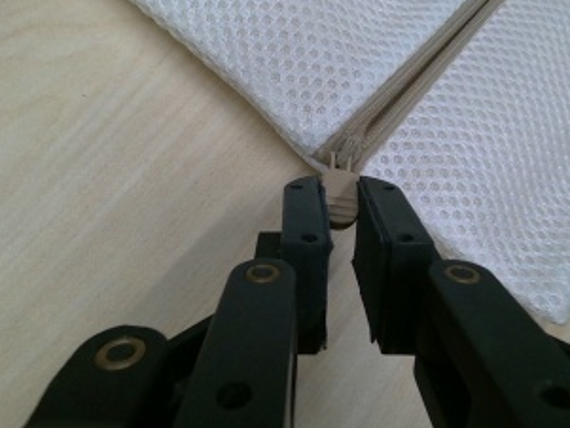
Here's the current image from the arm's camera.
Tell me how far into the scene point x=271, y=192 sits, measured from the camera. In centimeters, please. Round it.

13

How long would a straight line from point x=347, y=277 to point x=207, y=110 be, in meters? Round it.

0.07

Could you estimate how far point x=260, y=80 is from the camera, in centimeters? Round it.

13

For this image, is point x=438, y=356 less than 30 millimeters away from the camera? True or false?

False.

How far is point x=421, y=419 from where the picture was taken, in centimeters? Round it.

12

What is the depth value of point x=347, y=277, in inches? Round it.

5

